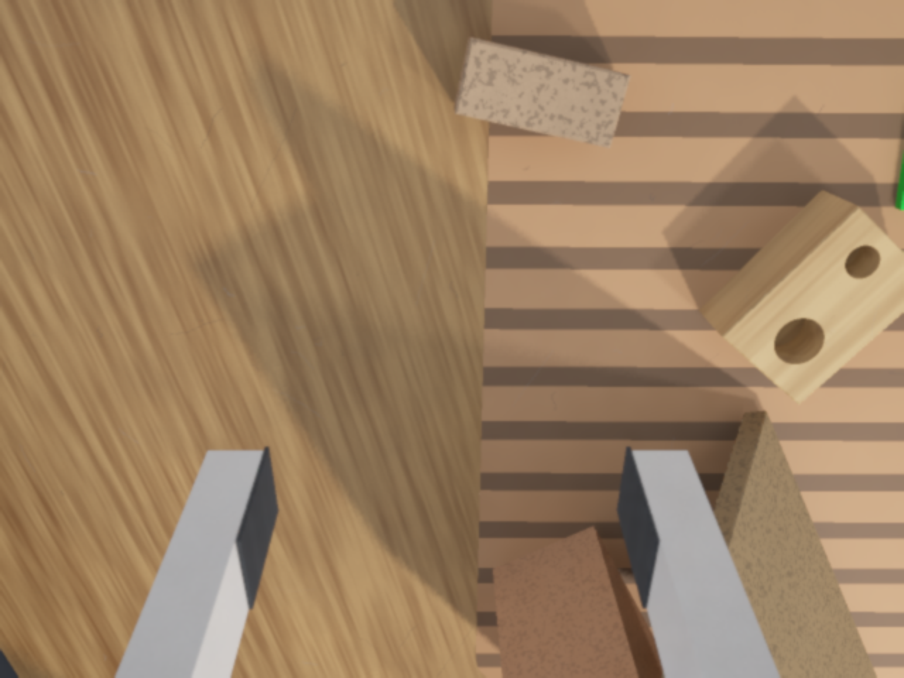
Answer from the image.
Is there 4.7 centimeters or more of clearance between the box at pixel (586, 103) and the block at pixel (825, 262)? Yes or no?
yes
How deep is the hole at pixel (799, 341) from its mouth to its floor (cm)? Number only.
1.8
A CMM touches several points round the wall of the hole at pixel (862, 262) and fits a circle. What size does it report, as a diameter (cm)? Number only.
1.2
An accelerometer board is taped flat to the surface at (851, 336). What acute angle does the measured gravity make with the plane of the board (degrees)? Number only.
90
